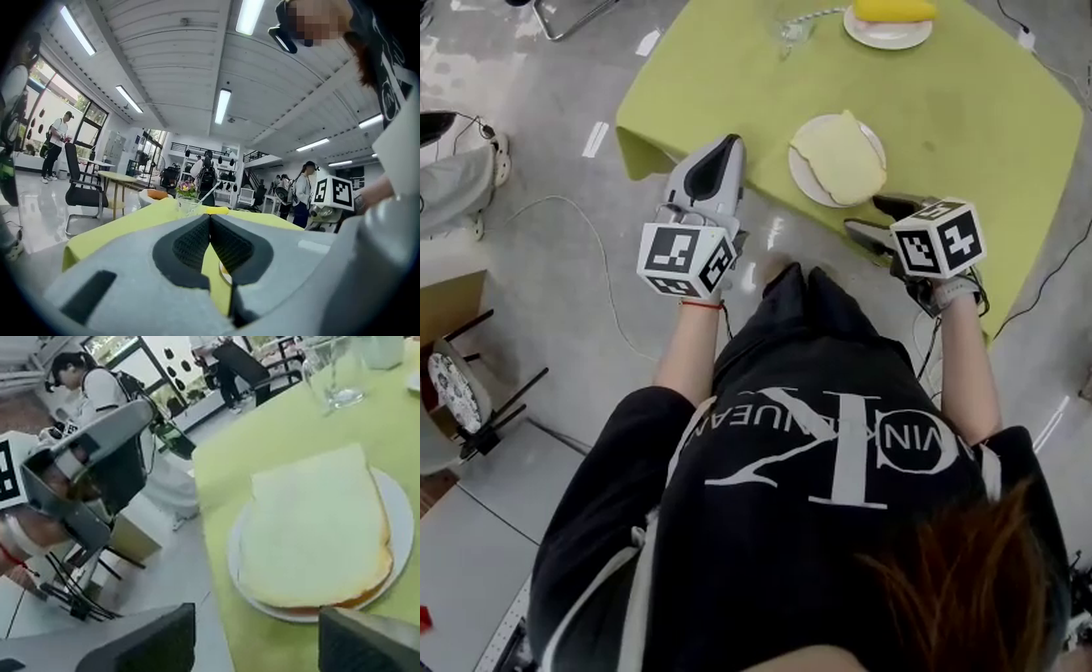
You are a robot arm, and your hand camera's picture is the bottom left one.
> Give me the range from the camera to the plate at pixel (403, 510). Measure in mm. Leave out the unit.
110
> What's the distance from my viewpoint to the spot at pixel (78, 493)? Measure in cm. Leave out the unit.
23.1
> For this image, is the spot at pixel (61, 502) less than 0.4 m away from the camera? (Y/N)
Y
